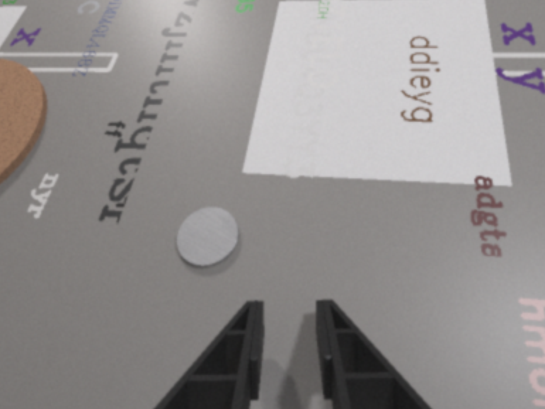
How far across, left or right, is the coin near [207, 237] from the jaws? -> Lining my fingers up with the coin near [207, 237] takes a sideways move of 3.1 centimeters to the left.
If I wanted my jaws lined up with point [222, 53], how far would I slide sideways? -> The side offset from the fingertips to point [222, 53] works out to 3.3 centimeters to the left.
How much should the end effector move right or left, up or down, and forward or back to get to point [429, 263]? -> Relative to the gripper's fingertips, point [429, 263] is positioned 4.8 centimeters to the right, 1.3 centimeters up and 1.2 centimeters forward.
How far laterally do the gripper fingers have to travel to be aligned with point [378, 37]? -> The left/right displacement of point [378, 37] relative to the tool tip is 4.3 centimeters to the right.
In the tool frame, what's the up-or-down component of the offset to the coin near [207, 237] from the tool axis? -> From the hand camera's perspective, the coin near [207, 237] is offset from the gripper centerline by 1.8 centimeters up.
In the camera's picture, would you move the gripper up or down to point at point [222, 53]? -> In the wrist camera frame, the gripper points at point [222, 53] by going up.
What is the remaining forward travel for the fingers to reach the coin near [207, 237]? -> Looking down the gripper's axis, the fingertips are behind the coin near [207, 237] by 2.7 centimeters.
